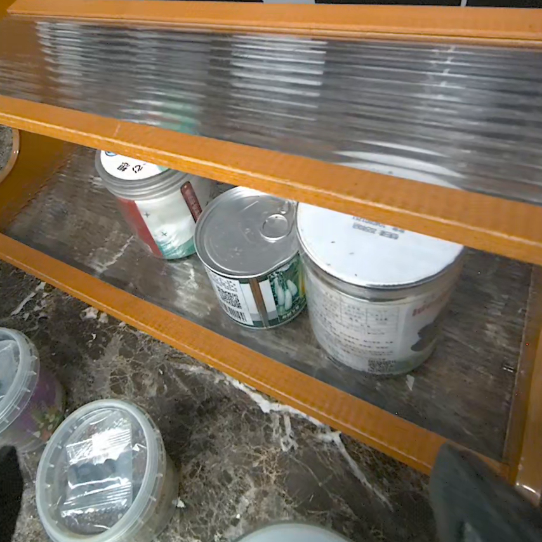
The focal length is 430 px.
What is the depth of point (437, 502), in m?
0.093
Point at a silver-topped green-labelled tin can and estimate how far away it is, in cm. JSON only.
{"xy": [248, 254], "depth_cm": 27.3}
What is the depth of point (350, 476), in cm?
25.3
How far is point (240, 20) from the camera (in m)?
0.284
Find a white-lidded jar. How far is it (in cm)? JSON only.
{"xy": [105, 476], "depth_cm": 22.8}
